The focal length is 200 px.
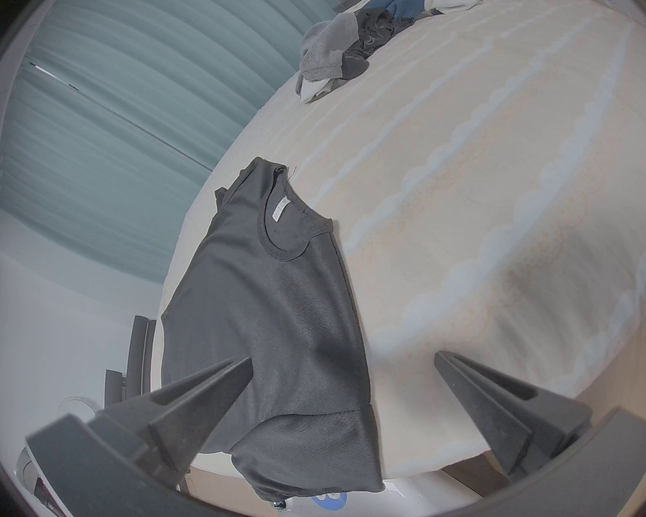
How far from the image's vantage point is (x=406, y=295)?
0.355 feet

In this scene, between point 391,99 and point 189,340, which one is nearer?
point 391,99

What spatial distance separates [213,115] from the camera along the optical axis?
1.13 metres

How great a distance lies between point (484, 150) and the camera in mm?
99

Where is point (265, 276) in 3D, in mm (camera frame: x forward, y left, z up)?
(207, 61, -19)

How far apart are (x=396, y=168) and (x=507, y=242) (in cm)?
10.2

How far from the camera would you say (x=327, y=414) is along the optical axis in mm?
106

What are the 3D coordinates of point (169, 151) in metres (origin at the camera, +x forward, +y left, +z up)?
(1.198, 1.200, 0.816)

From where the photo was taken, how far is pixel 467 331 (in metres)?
0.08

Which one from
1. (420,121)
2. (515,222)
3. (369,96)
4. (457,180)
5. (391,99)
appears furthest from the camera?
(369,96)

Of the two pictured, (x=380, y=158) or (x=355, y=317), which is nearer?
(x=355, y=317)

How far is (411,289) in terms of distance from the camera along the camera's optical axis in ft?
0.35

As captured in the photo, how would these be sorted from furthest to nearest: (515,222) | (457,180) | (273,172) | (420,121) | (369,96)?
(273,172)
(369,96)
(420,121)
(457,180)
(515,222)

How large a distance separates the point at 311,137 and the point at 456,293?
295mm

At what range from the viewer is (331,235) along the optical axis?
0.541 ft

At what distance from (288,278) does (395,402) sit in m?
0.13

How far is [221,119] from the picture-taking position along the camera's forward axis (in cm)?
117.2

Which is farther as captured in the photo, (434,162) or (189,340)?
(189,340)

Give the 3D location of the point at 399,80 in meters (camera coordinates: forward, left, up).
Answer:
(0.192, -0.096, 0.234)

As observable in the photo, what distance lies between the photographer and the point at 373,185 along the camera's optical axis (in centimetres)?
15.8

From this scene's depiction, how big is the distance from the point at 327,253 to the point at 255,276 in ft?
0.34

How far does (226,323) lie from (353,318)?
0.19 meters

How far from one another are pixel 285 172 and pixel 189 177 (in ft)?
5.35
